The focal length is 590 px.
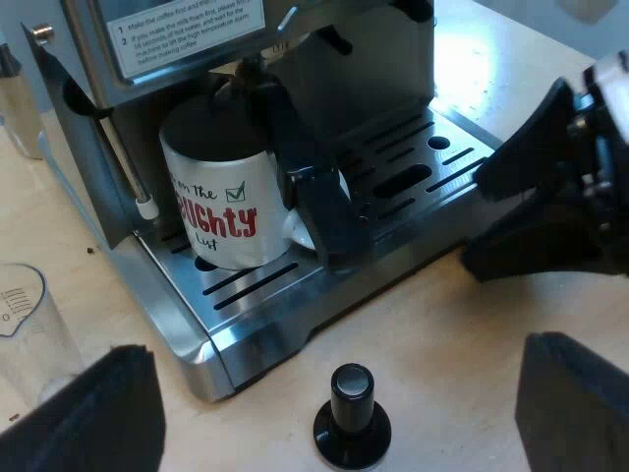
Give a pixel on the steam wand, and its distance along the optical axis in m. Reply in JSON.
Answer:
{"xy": [133, 172], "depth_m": 0.386}

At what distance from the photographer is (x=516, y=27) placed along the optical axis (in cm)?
74.7

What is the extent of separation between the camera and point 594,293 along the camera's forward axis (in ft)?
1.512

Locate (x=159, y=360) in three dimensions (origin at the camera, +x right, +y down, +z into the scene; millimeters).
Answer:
(-116, 78, 427)

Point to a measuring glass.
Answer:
(25, 324)

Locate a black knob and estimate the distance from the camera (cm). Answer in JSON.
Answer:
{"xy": [352, 417], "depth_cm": 34.2}

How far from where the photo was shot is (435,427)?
0.389m

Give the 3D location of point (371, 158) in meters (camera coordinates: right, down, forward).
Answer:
(0.041, -0.076, 0.488)

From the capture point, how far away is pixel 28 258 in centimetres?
49.7

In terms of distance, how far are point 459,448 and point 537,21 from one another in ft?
4.164

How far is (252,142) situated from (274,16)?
0.304ft

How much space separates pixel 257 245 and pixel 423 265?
0.154m

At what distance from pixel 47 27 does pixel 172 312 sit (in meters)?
0.185

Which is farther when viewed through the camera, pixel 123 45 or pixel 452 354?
pixel 452 354

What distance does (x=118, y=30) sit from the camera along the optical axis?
0.232 m

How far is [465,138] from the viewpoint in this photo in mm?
502

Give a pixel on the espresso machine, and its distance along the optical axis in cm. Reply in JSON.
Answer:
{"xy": [187, 39], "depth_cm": 25.1}

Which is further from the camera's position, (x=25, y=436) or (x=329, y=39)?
(x=329, y=39)

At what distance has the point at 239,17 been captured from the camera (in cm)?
26.0

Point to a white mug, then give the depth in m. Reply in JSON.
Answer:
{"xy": [218, 202], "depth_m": 0.359}

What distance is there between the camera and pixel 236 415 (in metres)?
0.397

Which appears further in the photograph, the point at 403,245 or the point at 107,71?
the point at 403,245
